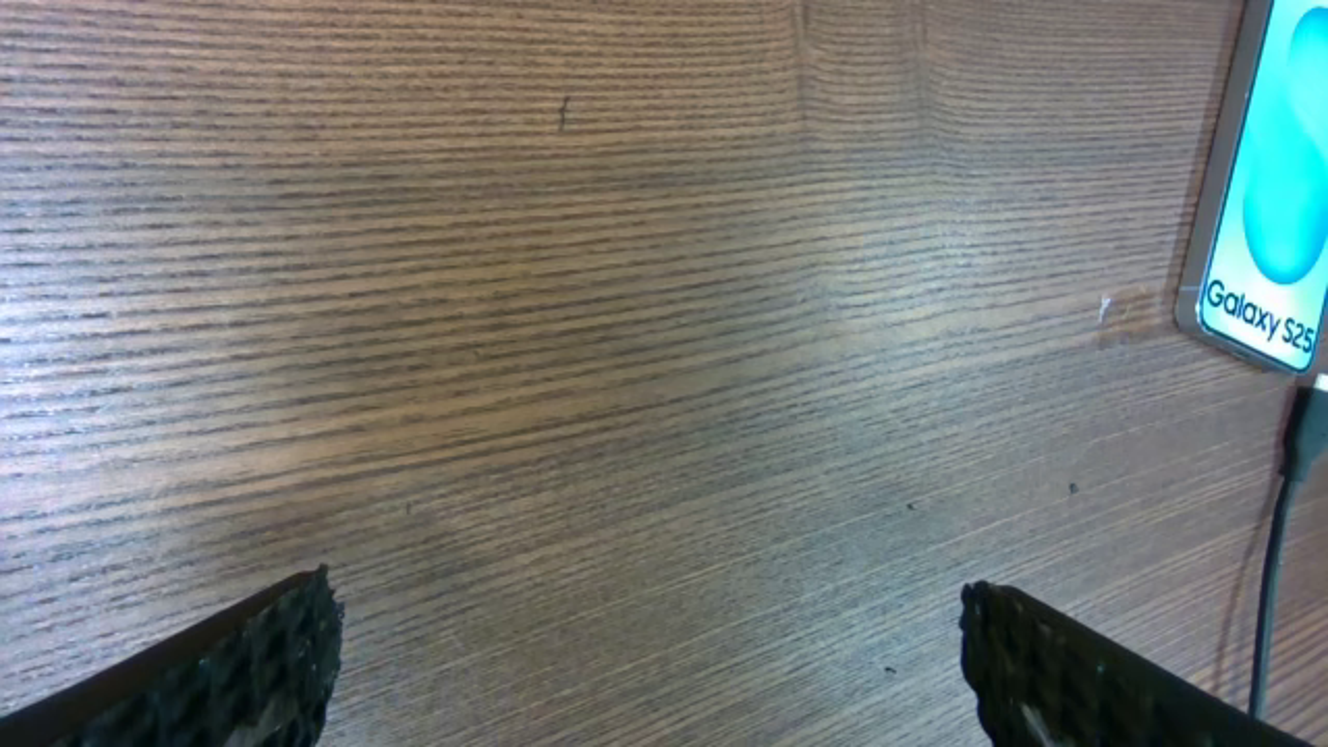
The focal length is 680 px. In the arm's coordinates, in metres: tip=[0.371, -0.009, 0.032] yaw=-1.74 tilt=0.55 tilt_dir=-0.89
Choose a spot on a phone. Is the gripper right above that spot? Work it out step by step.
Phone: at (1252, 299)
Where the gripper would land: (572, 527)
Offset right in the image ≈ 0.230 m
Offset up in the image ≈ 0.056 m
Image right, in the arm's axes = (cos(yaw), sin(yaw)) = (cos(-1.74), sin(-1.74)) = (-0.168, -0.986)
Image up, in the arm's axes = (-sin(yaw), cos(yaw)) = (0.986, -0.168)
Move = offset right × image right + offset up × image up = 0.230 × (-0.168, -0.986) + 0.056 × (0.986, -0.168) = (0.017, -0.236) m
Goal = tip + move = (0.371, -0.009) + (0.017, -0.236) = (0.388, -0.245) m
Length of the move = √(0.017² + (-0.236)²) = 0.237 m
Lined up (within 0.02 m)? 0.237 ≥ 0.02, so no
